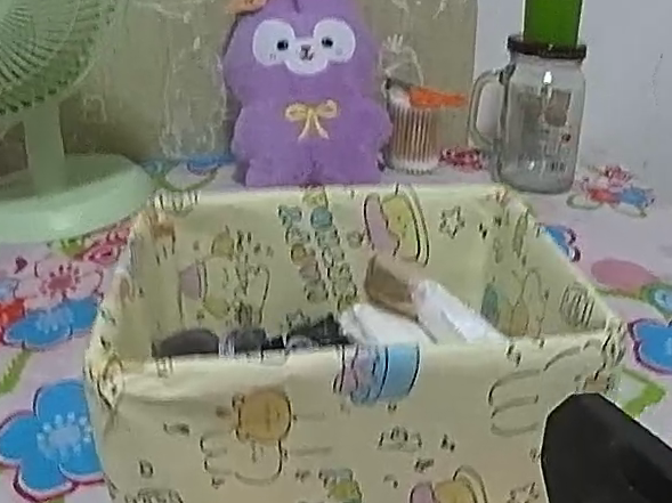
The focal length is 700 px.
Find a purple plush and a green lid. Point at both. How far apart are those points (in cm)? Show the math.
Purple plush: pixel (299, 61), depth ~ 56.9 cm
Green lid: pixel (552, 15), depth ~ 55.4 cm
Offset in the image plane ~ 22.2 cm
Depth offset = 56.9 - 55.4 = 1.5 cm
Straight-line distance = sqrt(offset in the image plane**2 + depth offset**2) = sqrt(22.2**2 + 1.5**2) = 22.3 cm
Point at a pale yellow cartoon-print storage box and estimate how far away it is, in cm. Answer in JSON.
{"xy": [374, 441], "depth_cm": 24.9}
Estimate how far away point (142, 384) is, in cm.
21.7
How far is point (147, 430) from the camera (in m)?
0.226
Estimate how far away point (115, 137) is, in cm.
66.6
